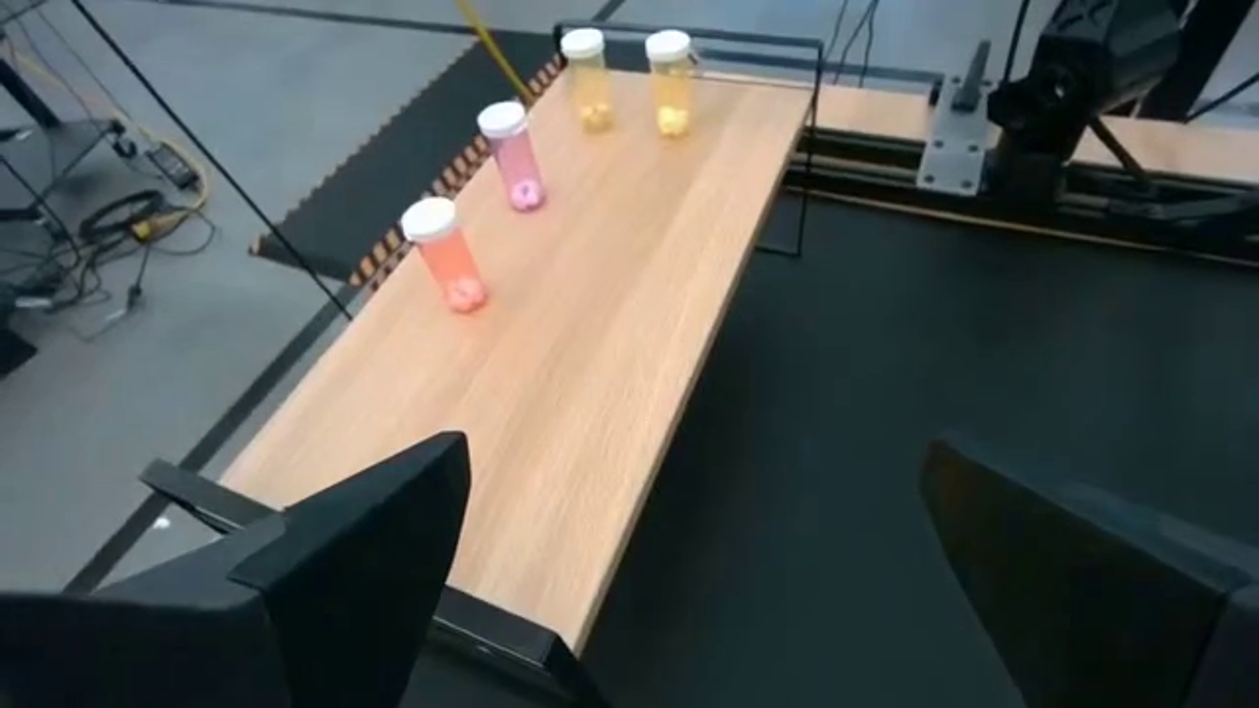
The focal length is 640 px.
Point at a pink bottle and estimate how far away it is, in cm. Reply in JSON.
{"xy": [500, 120], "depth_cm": 35.5}
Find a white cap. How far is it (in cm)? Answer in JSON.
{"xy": [665, 42], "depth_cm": 38.9}
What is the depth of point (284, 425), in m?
0.317
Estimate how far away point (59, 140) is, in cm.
245.2
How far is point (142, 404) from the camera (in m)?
1.726
